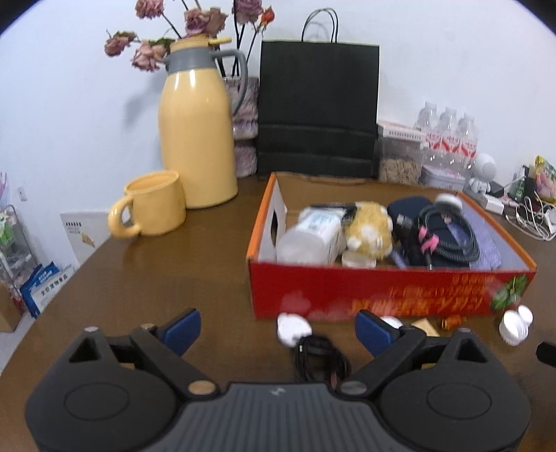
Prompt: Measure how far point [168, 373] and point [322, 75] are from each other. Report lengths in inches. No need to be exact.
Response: 22 in

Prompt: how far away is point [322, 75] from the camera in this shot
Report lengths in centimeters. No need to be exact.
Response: 44 cm

